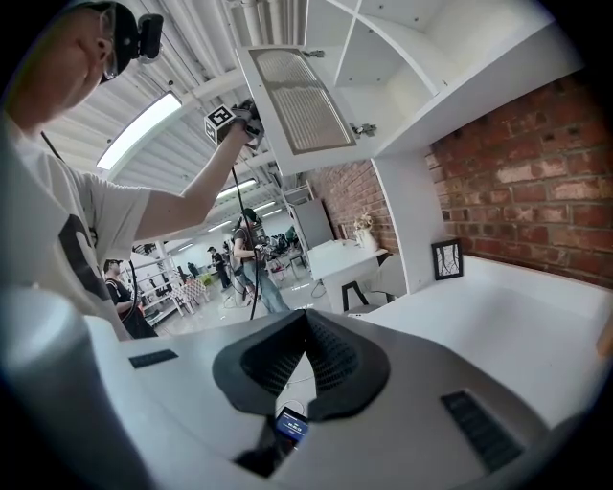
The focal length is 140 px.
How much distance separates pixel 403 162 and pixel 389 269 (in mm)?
662

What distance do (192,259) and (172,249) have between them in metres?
0.788

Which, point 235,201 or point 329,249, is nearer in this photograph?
point 329,249

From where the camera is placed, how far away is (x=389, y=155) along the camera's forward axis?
15.79 inches

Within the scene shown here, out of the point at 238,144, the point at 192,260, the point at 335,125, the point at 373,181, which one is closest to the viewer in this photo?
the point at 238,144

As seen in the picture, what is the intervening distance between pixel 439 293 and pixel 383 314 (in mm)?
218

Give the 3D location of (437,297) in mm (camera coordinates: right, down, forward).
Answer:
(445, 192, 383)

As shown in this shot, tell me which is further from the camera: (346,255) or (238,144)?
(346,255)

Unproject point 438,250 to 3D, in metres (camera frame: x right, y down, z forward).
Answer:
(0.483, 0.033, 0.431)

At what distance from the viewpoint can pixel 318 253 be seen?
1.758 meters

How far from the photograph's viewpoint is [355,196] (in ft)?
4.235

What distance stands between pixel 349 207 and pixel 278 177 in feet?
9.380

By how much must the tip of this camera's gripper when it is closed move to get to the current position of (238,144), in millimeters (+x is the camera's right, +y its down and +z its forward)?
(-176, -312, 216)

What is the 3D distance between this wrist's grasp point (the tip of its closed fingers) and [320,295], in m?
2.409

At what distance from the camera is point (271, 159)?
9.268 ft

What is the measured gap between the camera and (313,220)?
2.498m

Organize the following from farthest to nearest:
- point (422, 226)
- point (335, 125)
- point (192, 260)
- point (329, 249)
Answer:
point (192, 260) > point (329, 249) > point (422, 226) > point (335, 125)

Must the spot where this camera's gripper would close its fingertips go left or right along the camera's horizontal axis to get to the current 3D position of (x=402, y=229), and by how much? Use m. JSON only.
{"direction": "right", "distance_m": 0.323}

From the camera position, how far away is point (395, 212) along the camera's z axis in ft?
1.394

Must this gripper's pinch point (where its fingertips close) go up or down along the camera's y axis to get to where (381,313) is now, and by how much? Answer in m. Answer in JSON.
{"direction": "down", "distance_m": 0.199}

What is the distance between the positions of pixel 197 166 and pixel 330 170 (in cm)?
245.4

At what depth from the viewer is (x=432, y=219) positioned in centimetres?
43.8

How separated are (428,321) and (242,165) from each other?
3560 mm

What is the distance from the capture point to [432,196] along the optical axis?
0.429 metres

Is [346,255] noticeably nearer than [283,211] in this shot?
Yes

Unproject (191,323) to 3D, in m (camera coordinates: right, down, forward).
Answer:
(-2.901, 2.056, 2.742)

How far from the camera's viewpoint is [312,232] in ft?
8.228
